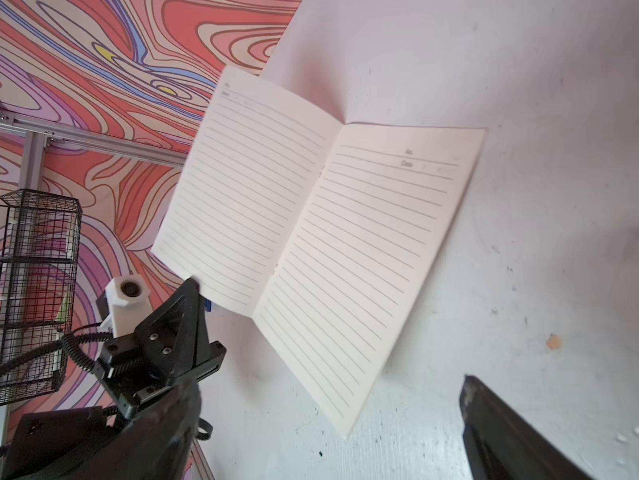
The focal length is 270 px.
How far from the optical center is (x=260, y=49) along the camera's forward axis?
1.561 ft

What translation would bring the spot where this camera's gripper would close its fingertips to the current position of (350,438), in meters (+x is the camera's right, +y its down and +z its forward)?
(0.021, 0.106, 0.131)

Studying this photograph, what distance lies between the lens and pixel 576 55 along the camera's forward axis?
120 mm

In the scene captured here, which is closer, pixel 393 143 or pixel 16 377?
pixel 393 143

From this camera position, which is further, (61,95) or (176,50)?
(61,95)

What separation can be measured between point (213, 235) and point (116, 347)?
13.3 cm

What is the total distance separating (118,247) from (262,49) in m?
0.605

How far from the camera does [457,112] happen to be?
167 millimetres

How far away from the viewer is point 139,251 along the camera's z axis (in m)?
0.765

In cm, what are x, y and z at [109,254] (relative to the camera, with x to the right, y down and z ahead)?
(-54.5, 3.5, 72.8)

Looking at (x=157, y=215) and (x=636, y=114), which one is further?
(x=157, y=215)

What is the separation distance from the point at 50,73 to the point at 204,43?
0.332 metres

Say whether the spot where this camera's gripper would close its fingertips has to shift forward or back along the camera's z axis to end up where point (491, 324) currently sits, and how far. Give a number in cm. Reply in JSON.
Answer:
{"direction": "forward", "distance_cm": 4.7}

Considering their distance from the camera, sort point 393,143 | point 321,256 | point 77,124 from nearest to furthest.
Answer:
point 393,143 < point 321,256 < point 77,124

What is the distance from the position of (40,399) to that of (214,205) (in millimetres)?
706

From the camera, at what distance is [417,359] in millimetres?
179

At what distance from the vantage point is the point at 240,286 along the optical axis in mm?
284

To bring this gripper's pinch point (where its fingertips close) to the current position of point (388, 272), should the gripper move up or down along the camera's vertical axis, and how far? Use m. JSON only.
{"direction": "up", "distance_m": 0.027}

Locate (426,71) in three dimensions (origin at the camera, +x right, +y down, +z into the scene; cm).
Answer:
(7.8, -11.4, 19.0)

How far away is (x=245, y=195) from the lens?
278 millimetres

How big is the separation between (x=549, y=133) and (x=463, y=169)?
0.043 metres

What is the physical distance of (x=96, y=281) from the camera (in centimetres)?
70.6

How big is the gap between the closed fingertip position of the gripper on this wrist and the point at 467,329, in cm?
10.0

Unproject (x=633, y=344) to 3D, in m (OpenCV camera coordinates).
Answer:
(0.124, 0.038, 0.099)

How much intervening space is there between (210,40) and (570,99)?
52.1 cm

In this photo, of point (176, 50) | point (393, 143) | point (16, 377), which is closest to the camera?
point (393, 143)

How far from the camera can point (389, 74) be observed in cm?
22.1
